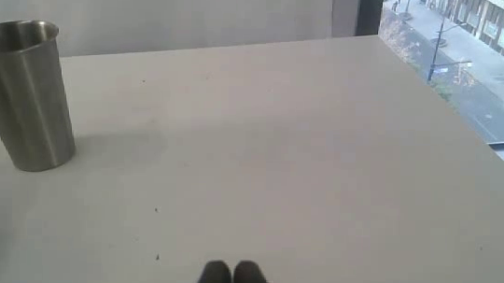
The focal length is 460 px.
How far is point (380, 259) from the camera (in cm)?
32.8
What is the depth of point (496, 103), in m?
1.784
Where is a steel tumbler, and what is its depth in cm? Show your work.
Location: (19, 93)
Endpoints: (2, 22), (23, 170)
Span in the image = sqrt((23 - 2)^2 + (170 - 22)^2) = 149 px
Real span ≈ 13.4 cm
Depth = focal length * real span / span in the image = 460 * 13.4 / 149 = 41.4 cm
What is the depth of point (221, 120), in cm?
51.5
